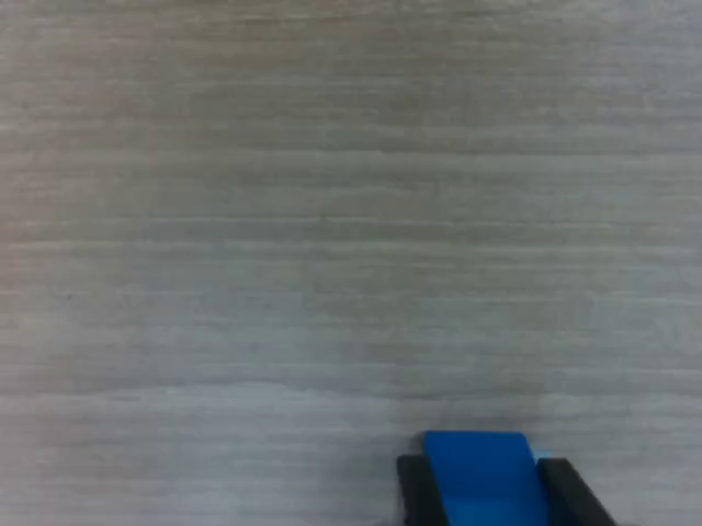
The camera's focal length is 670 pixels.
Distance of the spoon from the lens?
No spoon visible
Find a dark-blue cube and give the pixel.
<484, 479>
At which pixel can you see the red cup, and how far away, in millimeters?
Not found
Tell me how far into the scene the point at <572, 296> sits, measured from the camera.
About 157 millimeters
